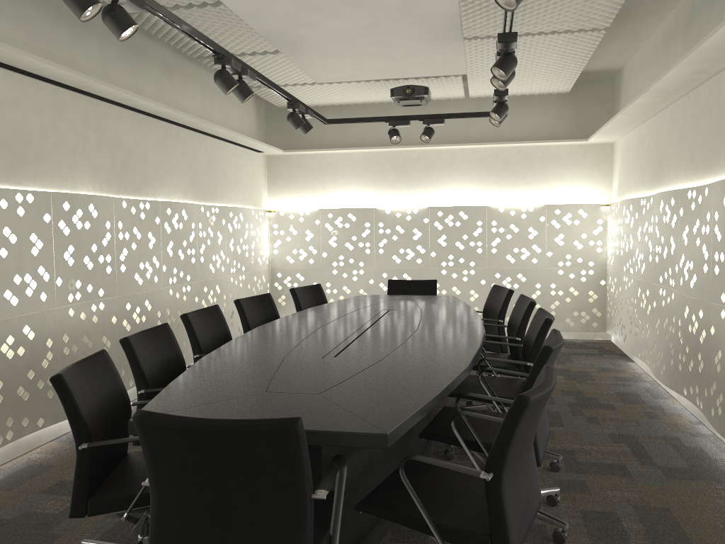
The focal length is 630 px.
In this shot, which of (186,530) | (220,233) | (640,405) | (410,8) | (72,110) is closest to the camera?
(186,530)

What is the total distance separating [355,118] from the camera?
521 cm

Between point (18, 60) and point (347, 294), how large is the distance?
14.1 feet

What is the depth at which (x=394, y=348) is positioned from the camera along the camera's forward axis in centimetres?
275

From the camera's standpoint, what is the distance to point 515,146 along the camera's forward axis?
6569mm

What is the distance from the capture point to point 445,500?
6.01 ft

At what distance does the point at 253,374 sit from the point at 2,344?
5.33 feet

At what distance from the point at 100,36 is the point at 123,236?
129 centimetres

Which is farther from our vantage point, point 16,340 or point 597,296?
point 597,296

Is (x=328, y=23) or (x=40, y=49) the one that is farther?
(x=40, y=49)

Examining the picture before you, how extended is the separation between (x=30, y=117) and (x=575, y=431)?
351 centimetres

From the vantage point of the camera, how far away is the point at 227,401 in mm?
1926

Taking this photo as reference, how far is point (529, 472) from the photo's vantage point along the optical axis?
1.80 m

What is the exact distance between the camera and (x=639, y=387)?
4606mm

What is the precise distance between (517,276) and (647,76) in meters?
2.29

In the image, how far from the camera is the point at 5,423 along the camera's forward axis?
317 centimetres

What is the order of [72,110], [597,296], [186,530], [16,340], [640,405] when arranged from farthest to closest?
1. [597,296]
2. [640,405]
3. [72,110]
4. [16,340]
5. [186,530]

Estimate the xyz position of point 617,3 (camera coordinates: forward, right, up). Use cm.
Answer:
(372, 151, 159)

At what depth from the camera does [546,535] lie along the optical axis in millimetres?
2408

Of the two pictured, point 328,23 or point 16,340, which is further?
point 16,340

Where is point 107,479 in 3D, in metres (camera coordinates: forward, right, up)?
(2.05, -0.83, -0.68)

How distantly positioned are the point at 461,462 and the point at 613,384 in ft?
6.68

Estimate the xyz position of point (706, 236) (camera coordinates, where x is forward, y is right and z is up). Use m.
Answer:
(3.49, 1.91, 0.19)
